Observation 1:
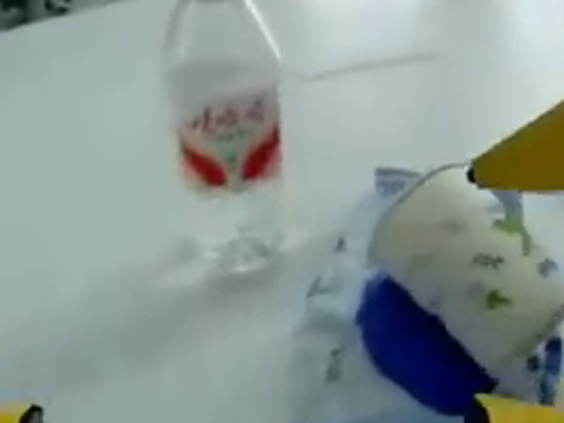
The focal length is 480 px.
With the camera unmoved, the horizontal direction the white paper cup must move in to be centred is left.
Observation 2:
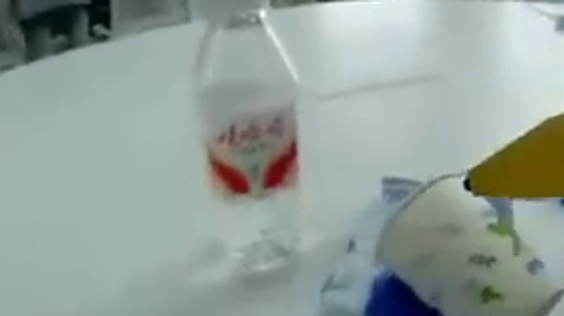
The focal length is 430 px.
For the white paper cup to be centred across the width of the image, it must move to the left.
